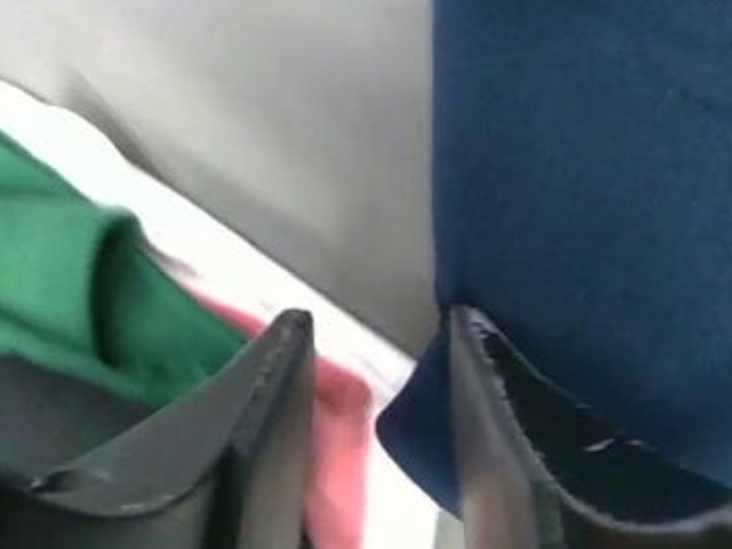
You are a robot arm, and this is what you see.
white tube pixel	White tube not visible.
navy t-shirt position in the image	(x=695, y=100)
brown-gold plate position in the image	Brown-gold plate not visible.
